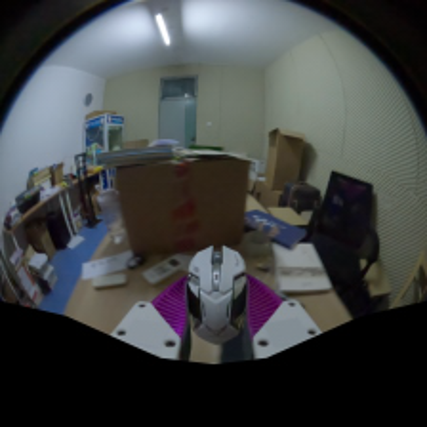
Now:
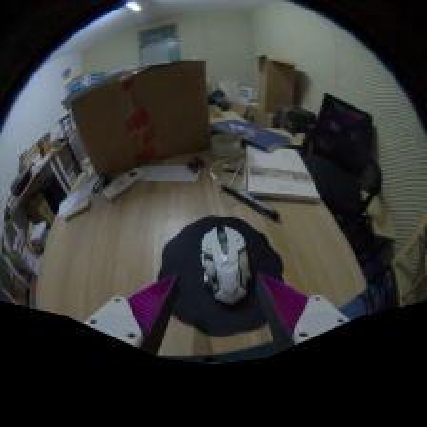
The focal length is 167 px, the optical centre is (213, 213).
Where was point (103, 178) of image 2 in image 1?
[140, 256]
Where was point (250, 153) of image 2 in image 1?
[277, 252]
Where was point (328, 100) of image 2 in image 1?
[334, 176]
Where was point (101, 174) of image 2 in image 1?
[137, 252]
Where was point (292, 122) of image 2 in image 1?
[298, 200]
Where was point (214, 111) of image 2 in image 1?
hidden
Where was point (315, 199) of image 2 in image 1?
[328, 289]
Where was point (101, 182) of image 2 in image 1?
[137, 260]
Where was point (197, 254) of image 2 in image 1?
[249, 341]
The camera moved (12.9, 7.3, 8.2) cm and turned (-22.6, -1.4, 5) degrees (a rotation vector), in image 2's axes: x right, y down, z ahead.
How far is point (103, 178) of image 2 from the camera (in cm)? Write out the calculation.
Same point in image 1: (140, 256)
Lens distortion: too large to triangulate
Depth by eye ≈ 45.0 cm
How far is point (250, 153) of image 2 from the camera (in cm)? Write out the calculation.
Same point in image 1: (277, 252)
Lens distortion: too large to triangulate
Depth by eye ≈ 46.2 cm
